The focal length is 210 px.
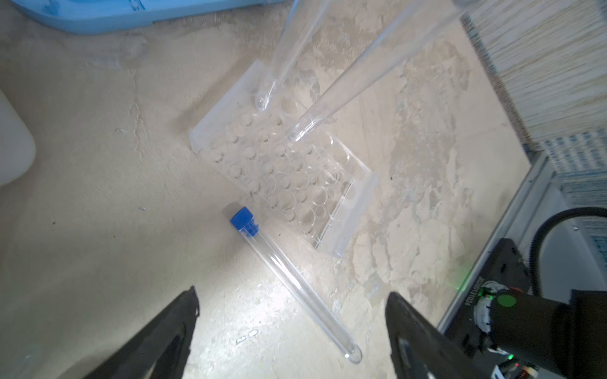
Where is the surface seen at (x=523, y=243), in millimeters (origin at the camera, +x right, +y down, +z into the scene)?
(344, 83, 315)

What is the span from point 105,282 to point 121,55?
0.148 m

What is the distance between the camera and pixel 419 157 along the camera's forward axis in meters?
0.257

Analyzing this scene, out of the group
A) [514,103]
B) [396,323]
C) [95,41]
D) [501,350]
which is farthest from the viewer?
[514,103]

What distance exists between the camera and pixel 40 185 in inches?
5.13

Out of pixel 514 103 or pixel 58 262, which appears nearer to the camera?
pixel 58 262

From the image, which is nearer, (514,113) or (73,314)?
(73,314)

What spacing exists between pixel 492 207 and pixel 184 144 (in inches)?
15.52

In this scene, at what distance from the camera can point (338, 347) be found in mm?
188

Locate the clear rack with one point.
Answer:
(282, 177)

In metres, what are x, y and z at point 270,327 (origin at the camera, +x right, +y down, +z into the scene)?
(-0.017, 0.107, 0.169)

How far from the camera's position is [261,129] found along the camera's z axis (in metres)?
0.187

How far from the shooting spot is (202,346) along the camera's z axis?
0.151 meters

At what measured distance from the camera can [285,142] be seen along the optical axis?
0.636ft

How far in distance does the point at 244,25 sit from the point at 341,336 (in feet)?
0.911

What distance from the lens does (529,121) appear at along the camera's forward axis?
1.226ft

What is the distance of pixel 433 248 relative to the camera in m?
0.246

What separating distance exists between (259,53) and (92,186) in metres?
0.163
